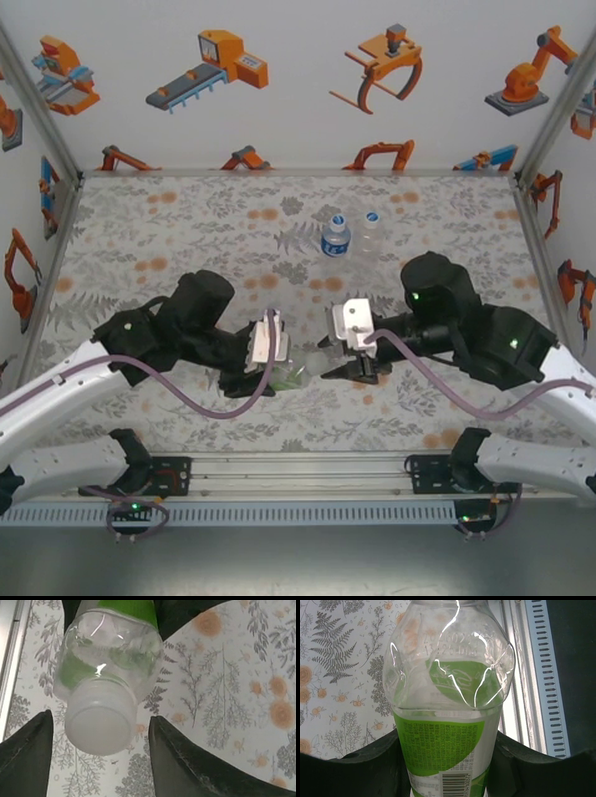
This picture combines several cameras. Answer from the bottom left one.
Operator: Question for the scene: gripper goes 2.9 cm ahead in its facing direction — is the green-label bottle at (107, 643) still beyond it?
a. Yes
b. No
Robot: a
